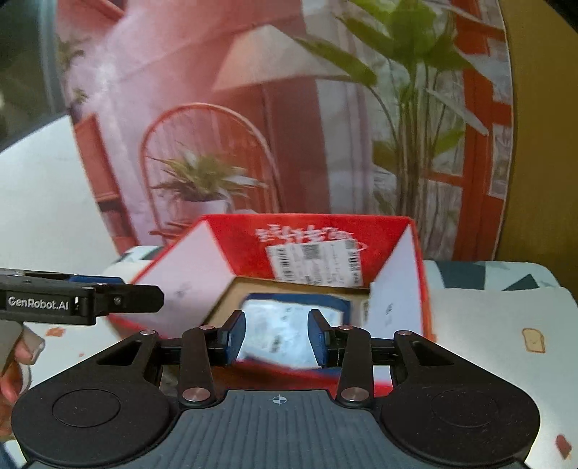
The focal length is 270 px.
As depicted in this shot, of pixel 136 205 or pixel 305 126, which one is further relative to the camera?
pixel 136 205

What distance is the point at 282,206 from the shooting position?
2.050ft

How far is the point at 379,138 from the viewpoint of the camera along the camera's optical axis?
46.3cm

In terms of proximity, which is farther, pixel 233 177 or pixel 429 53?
pixel 233 177

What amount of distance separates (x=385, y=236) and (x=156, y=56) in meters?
0.656

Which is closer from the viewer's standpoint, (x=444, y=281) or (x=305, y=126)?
(x=444, y=281)

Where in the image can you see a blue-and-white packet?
(292, 324)

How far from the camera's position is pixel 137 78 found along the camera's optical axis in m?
0.531

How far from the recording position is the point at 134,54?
49.0 centimetres

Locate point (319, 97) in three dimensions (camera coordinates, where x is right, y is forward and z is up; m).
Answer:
(0.081, 0.456, 0.299)

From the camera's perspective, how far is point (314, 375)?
157mm

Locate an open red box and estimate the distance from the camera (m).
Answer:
[306,235], 0.370 m

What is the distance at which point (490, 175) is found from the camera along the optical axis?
39.9 centimetres

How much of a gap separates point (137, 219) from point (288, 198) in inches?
21.39

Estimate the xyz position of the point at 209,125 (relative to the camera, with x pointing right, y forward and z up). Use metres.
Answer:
(-0.158, 0.562, 0.293)

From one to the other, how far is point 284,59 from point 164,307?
1.597 ft

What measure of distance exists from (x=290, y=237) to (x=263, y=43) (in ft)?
1.310

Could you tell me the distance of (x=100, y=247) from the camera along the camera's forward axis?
3.531ft

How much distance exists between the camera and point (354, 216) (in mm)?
333
